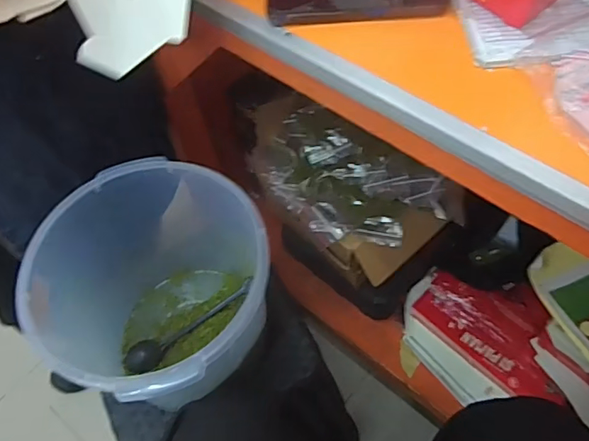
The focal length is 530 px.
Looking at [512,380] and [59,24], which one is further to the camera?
[512,380]

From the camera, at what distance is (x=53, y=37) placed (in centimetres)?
55.3

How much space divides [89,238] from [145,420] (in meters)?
0.243

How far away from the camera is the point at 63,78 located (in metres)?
0.580

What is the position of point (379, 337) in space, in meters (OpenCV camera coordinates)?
(0.163, 0.224, 1.015)

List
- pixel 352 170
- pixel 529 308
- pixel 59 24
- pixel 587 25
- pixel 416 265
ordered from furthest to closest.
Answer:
1. pixel 416 265
2. pixel 529 308
3. pixel 352 170
4. pixel 59 24
5. pixel 587 25

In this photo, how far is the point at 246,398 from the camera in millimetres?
492

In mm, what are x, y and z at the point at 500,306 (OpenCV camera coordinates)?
(367, 153, 946)

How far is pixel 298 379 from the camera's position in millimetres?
692

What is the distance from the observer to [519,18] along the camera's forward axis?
0.449 metres

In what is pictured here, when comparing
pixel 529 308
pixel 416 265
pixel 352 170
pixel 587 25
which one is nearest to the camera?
pixel 587 25

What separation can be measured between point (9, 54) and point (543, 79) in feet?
1.614

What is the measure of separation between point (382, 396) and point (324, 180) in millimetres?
558

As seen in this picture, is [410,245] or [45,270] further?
[410,245]

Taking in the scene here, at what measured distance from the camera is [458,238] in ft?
3.238

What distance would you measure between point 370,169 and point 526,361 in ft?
1.440

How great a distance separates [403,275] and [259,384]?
0.424 m

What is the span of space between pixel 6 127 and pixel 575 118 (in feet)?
1.775

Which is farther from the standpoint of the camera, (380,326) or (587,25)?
(380,326)

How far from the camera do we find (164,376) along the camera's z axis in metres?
0.478

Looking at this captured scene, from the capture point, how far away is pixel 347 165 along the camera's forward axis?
832mm

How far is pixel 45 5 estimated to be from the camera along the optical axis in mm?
481

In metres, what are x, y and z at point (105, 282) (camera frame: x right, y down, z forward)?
(-0.242, 0.080, 0.677)
